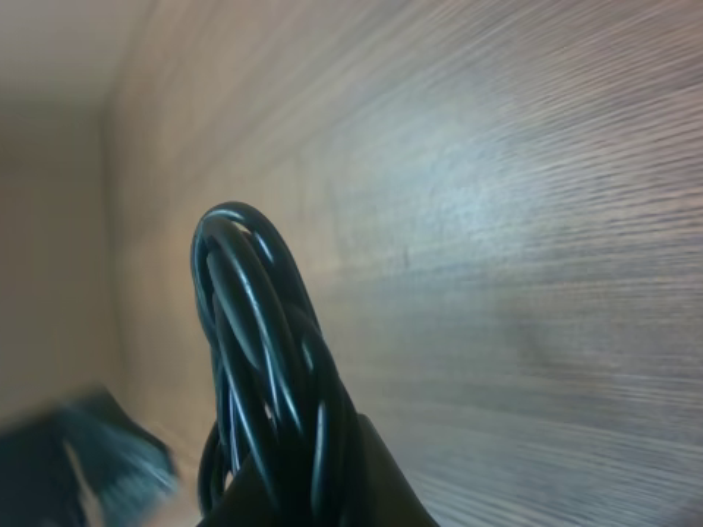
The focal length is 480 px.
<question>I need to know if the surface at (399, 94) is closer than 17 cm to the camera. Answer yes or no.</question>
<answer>No.</answer>
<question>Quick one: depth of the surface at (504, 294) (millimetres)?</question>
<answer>It's about 241 mm away.</answer>
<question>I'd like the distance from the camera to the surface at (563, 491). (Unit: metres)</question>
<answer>Around 0.225 m.</answer>
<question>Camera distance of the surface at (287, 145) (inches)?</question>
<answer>The camera is 14.9 in from the surface at (287, 145).</answer>
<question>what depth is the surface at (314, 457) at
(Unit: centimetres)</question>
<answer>7.7 cm, roughly.</answer>
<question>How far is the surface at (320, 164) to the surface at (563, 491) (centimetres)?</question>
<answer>Looks like 24.8 cm.</answer>
